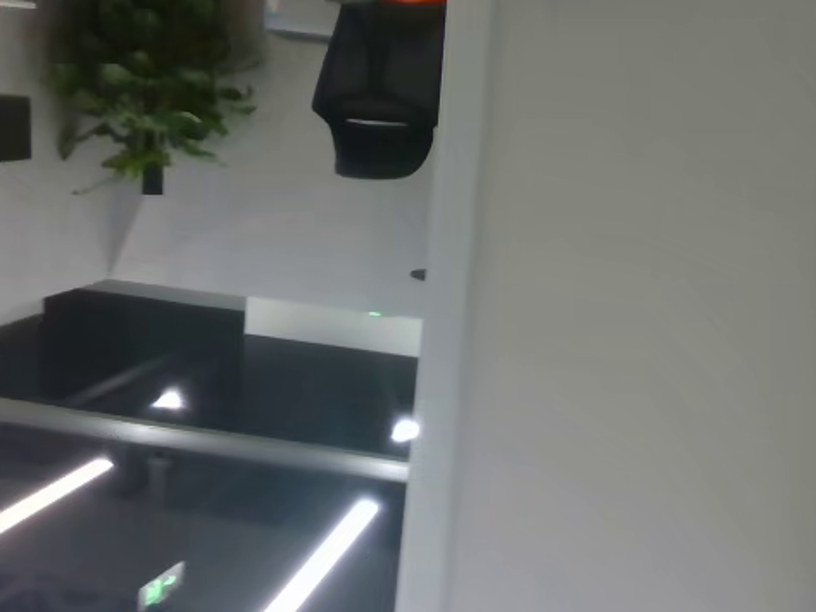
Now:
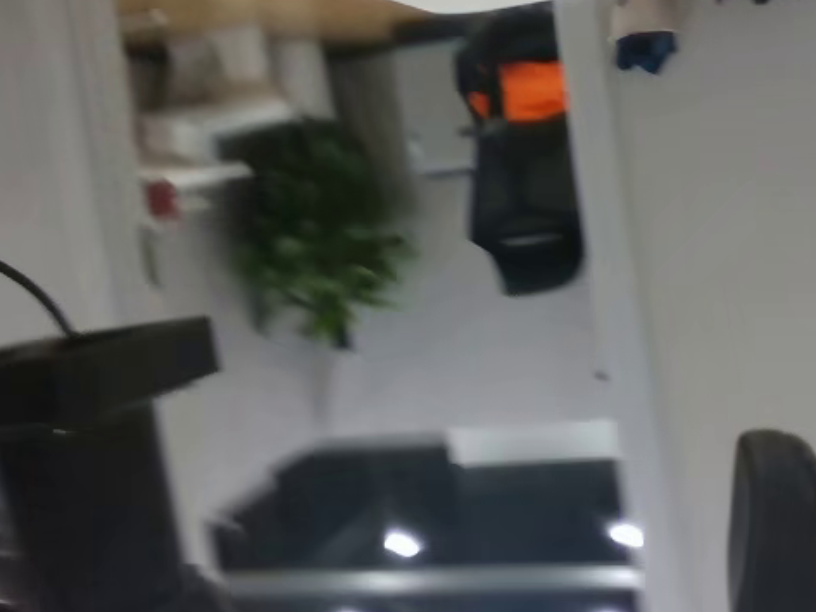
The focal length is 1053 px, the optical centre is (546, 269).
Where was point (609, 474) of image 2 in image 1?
[410, 373]
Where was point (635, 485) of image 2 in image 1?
[433, 381]
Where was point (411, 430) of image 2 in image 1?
[209, 291]
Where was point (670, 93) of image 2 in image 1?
[553, 3]
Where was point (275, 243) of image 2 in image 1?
[99, 68]
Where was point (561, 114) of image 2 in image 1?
[436, 2]
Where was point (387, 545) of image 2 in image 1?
[154, 398]
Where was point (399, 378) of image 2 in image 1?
[207, 236]
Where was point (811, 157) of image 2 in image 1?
[674, 100]
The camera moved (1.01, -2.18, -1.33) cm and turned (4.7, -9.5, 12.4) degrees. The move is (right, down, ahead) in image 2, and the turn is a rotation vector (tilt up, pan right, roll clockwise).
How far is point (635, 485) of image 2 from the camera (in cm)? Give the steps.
Same point in image 1: (433, 381)
Lens distortion: small
With the camera's turn undone = (433, 381) rotated by (-4.7, 9.5, -12.4) degrees = (643, 472)
Shift in y = 472 - 485 = -13 px
Pixels from centre = 472 - 269 = 203 px
Depth = (focal length * move down - pixels from centre * move ahead) / shift = (1053 * (-2.18) - 203 * (-1.33)) / (-13) = (-2295.54 - (-269.99)) / (-13) = -2025.55 / (-13) = 155.8 cm
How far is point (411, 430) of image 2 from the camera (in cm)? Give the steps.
Same point in image 1: (209, 291)
Lens distortion: small
With the camera's turn undone = (209, 291) rotated by (-4.7, 9.5, -12.4) degrees = (412, 426)
Shift in y = 426 - 430 = -4 px, too small to triangulate
Estimated depth ≈ 458.6 cm
